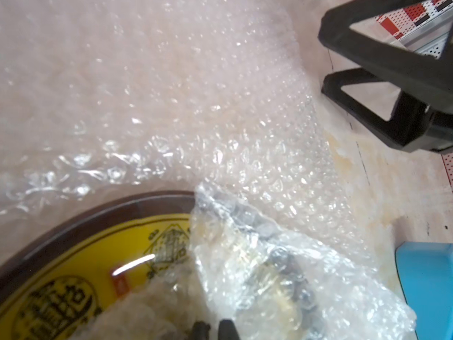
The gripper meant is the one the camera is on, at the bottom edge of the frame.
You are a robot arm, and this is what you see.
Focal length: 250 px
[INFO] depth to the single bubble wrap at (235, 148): 13.4 cm.
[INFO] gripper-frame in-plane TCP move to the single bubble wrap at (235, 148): Right: 1.5 cm / up: 4.8 cm.
